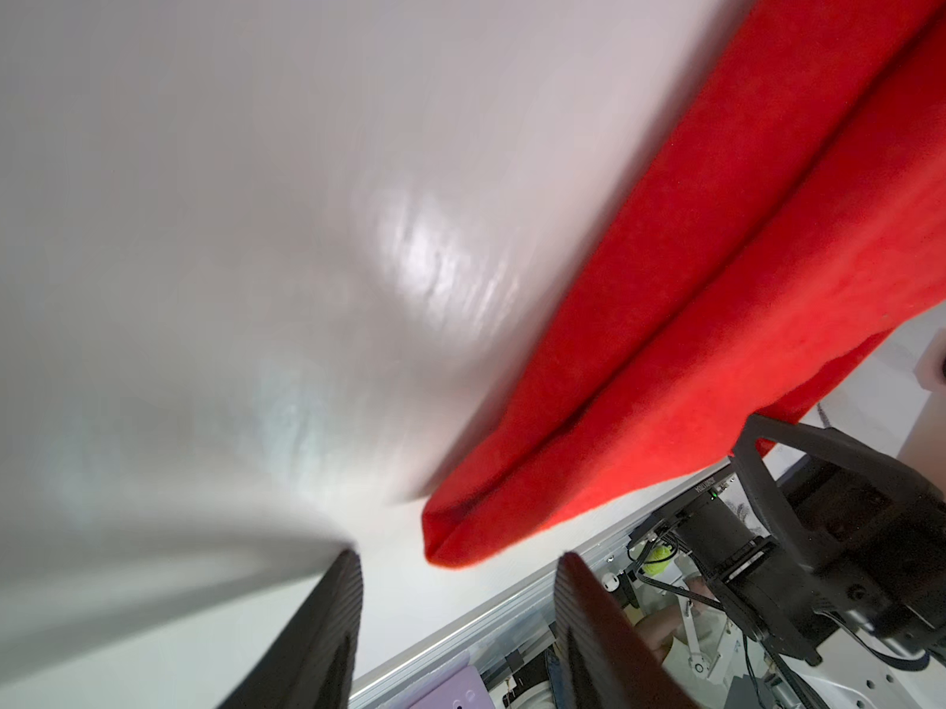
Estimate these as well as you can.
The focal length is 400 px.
(1) By how much, and which way, is the cloth @ <814, 212> off to the side of the gripper, in mm? No need to be exact.
Solution: The left/right displacement of the cloth @ <814, 212> relative to the tool tip is 54 mm to the right.
(2) How far away from the viewer does the cloth @ <814, 212> sit, in mm? No need to be exact.
Solution: The distance between the camera and the cloth @ <814, 212> comes out to 58 mm.
(3) Looking at the wrist camera feed, what's the up/down separation between the cloth @ <814, 212> and the gripper's pointing line, in mm? No need to be exact.
Solution: According to the wrist camera, the cloth @ <814, 212> sits relative to the claw's center line at 79 mm up.
